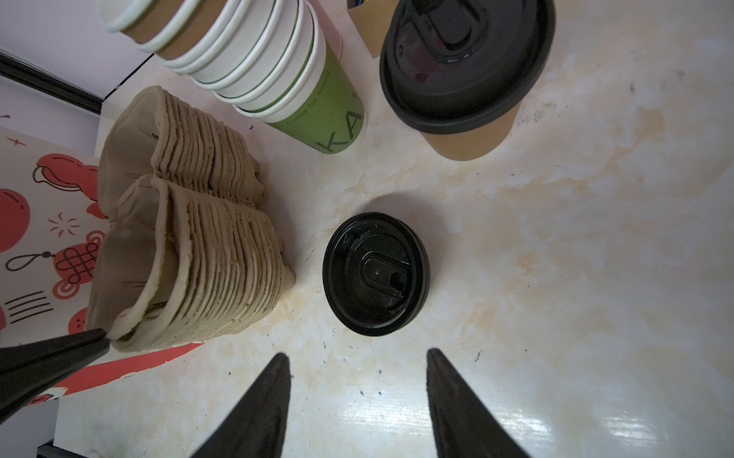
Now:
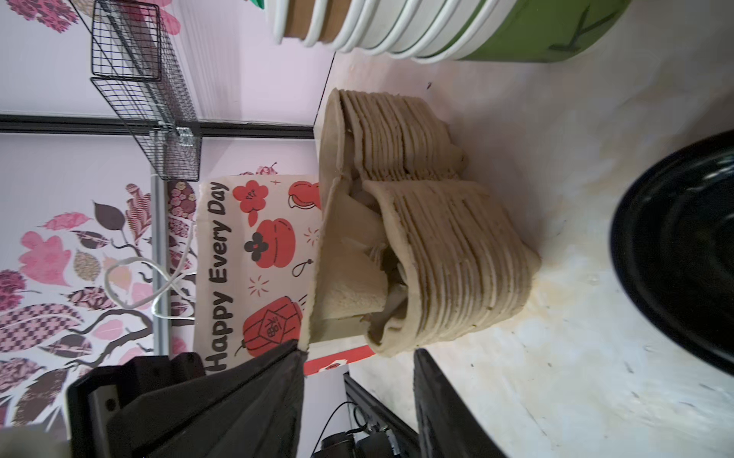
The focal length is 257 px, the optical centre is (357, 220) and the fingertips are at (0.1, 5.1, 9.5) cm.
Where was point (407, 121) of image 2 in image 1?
[222, 147]
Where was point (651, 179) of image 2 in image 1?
[343, 229]
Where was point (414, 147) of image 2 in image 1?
[223, 170]
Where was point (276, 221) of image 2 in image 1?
[1, 191]
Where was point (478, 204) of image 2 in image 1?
[260, 228]
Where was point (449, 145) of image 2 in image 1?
[253, 180]
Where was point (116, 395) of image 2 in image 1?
out of view
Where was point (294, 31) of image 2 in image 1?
[133, 33]
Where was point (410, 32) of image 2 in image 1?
[236, 88]
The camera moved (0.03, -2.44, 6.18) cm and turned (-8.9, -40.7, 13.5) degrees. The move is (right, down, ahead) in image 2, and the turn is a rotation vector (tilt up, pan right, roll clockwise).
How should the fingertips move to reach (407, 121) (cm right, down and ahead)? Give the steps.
In image 1: (222, 147)
Lens distortion: small, but non-square pixels can throw off triangulation
Depth by eye ≈ 22.1 cm
Right of the camera ≈ 4.3 cm
Down from the camera ≈ -8.0 cm
From the fingertips = (right, down, depth) - fingertips = (4.3, -8.0, 22.1) - (0.1, 5.1, 9.5) = (4.2, -13.1, 12.6) cm
Between the fingers? no
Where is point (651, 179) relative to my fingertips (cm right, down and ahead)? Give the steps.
In image 1: (343, 229)
Lens distortion: small
With the camera's turn undone = (343, 229) rotated by (8.9, 40.7, -13.5) degrees = (551, 162)
Parallax in x = 551 - 651 = -100 px
Pixels from centre = 551 - 357 = 194 px
Depth = (focal length · move right - pixels from centre · move ahead) / parallax = (257 · 0.03 - 194 · 6.18) / (-100) = (7.71 - 1198.92) / (-100) = -1191.21 / (-100) = 11.9 cm
Right of the camera = (x - centre x) · depth / focal length = (651 - 357) · 11.9 / 257 = 13.6 cm
Down from the camera = (y - centre y) · depth / focal length = (179 - 220) · 11.9 / 257 = -1.9 cm
From the fingertips = (right, down, depth) - fingertips = (13.6, -1.9, 11.9) - (0.1, 5.1, 9.5) = (13.5, -7.0, 2.4) cm
Between the fingers? no
